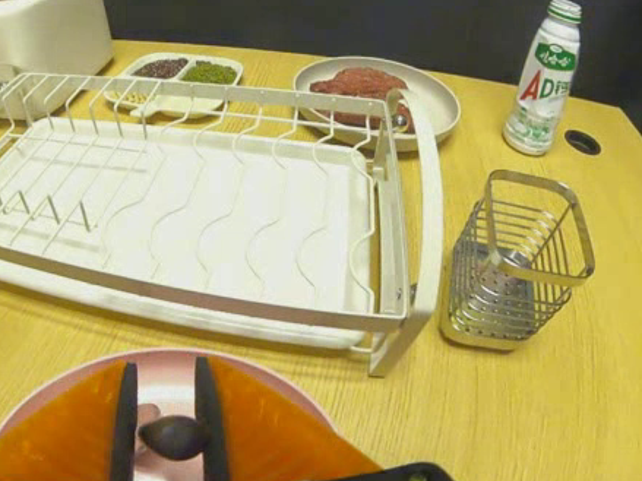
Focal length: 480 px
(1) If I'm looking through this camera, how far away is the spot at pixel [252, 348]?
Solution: I'd estimate 30.7 cm.
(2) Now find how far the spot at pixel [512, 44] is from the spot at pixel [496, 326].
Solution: Around 55.8 cm, point to point.
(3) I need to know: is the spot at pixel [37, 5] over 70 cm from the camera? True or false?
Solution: False
